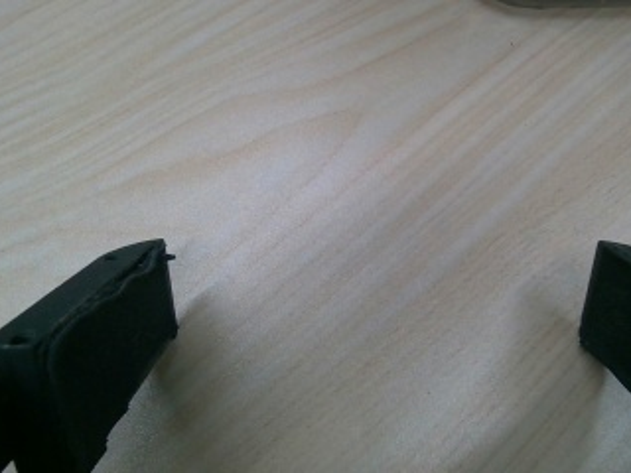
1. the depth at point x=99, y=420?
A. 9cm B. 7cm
B
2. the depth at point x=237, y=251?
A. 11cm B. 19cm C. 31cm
A
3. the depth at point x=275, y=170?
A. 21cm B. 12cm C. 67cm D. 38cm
B
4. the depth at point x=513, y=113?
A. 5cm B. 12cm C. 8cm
B
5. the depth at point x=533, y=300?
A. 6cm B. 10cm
B
